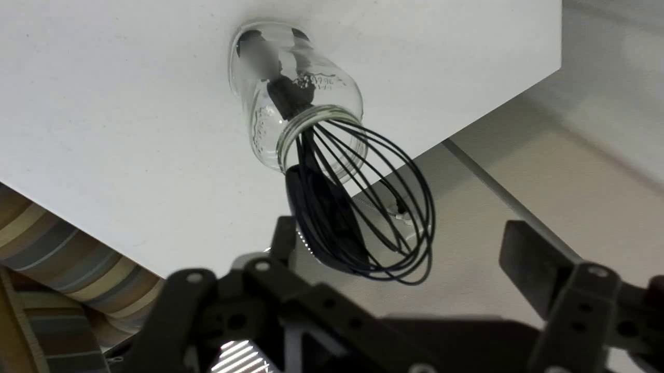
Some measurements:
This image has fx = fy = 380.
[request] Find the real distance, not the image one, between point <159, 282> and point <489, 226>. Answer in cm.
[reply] 71.2cm
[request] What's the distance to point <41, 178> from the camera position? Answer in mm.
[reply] 371mm
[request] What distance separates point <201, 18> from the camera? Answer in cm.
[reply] 33.1cm
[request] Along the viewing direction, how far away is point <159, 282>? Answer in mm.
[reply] 593mm
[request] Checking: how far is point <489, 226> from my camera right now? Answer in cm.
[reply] 89.8cm
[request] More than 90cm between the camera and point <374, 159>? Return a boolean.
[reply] False
